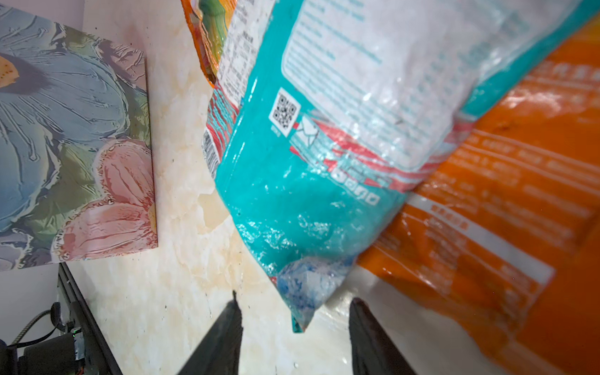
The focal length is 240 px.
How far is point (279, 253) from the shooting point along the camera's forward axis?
0.337ft

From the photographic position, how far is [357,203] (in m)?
0.078

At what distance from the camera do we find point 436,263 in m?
0.081

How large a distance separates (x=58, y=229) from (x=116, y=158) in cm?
6.7

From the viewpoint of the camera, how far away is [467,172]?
71mm

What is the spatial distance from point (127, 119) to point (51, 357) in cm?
33.8

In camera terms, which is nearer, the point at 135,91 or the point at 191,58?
the point at 191,58

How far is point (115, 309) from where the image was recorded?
12.18 inches

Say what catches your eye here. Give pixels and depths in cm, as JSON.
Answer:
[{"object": "orange packet", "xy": [514, 233], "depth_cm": 6.5}, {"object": "teal packet", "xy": [313, 196], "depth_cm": 8.6}]

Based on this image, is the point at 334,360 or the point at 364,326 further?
the point at 334,360

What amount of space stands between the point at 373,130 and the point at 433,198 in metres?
0.030

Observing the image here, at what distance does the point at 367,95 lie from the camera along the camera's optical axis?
66 mm

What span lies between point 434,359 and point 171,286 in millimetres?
210

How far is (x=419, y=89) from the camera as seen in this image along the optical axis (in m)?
0.060

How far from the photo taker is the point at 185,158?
0.675 ft

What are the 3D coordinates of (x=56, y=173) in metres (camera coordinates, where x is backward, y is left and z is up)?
(-0.176, 0.186, 0.010)

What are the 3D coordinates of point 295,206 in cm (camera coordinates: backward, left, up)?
(-9.2, 0.2, -0.7)

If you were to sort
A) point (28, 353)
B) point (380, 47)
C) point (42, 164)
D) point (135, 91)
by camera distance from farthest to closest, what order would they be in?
1. point (28, 353)
2. point (135, 91)
3. point (42, 164)
4. point (380, 47)
